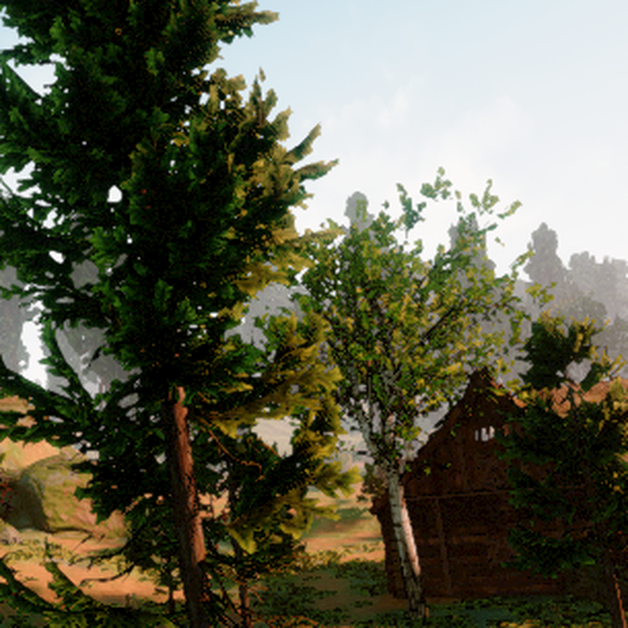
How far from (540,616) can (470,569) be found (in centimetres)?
369

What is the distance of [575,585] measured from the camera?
889 inches

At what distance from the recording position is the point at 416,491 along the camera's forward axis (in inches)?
1004

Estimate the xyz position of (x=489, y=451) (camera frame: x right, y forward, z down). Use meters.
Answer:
(6.31, 25.04, 5.25)

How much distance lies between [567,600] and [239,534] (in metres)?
14.9

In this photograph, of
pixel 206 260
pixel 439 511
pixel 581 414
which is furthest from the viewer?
pixel 439 511

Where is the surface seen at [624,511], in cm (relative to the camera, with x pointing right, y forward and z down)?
(772, 1741, 512)

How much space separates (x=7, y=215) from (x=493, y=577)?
20.7 meters

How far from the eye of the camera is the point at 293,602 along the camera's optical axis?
25.0 metres

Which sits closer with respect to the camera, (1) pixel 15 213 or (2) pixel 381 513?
(1) pixel 15 213

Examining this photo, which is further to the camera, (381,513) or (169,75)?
(381,513)

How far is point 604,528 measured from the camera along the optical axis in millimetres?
17655

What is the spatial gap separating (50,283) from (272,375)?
4964mm

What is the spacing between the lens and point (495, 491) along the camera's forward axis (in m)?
24.3

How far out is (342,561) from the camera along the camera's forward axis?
3323cm

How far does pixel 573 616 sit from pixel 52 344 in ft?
59.7

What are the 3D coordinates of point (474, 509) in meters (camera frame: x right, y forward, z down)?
(5.76, 24.51, 7.31)

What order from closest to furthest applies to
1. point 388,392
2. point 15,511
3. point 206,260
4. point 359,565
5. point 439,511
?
point 206,260 < point 388,392 < point 439,511 < point 359,565 < point 15,511

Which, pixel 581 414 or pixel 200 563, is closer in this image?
pixel 200 563

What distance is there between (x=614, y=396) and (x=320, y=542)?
27084mm

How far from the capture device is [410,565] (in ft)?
71.5

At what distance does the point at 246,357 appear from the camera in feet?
27.9

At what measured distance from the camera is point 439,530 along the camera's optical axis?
24.6m
